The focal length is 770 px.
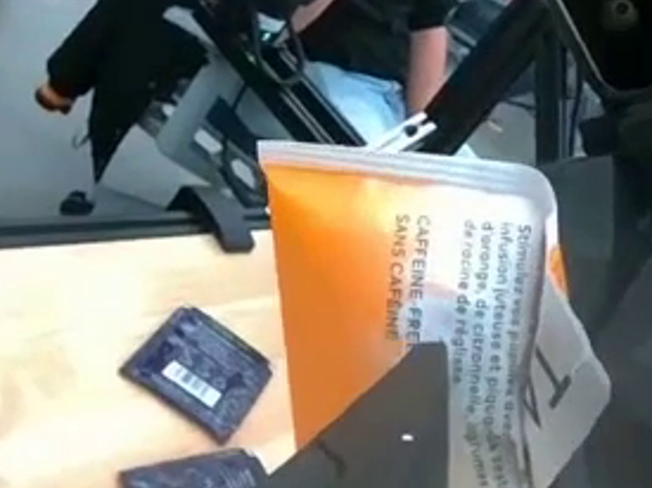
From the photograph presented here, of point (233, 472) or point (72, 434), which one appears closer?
point (72, 434)

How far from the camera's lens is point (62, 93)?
167.9 centimetres

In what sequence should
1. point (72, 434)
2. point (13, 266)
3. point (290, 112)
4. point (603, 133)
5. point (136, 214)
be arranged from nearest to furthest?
1. point (603, 133)
2. point (72, 434)
3. point (13, 266)
4. point (136, 214)
5. point (290, 112)

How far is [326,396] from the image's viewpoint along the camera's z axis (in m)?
0.12

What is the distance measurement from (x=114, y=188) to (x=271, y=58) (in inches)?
45.36

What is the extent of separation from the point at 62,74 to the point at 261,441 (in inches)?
56.06

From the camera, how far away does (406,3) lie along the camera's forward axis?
1.40m

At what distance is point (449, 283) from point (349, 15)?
1364 millimetres

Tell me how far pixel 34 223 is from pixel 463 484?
37.7cm

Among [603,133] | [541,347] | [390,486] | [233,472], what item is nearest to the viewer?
[390,486]

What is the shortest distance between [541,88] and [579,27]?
0.40 metres

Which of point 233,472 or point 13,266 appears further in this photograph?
point 13,266

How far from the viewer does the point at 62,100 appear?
169.7 cm

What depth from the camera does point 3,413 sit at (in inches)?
13.82

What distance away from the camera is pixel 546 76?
0.55m

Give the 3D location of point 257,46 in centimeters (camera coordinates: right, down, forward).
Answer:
(-6.2, -19.1, 76.2)

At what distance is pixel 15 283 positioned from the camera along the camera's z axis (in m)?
0.41

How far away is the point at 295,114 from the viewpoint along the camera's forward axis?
72.1 cm

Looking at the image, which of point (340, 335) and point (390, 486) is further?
point (340, 335)

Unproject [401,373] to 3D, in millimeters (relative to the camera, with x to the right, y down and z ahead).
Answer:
(9, 15, 92)

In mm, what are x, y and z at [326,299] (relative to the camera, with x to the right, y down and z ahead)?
(1, 8, 117)

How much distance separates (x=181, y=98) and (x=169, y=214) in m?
0.98

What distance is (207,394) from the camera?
0.42m
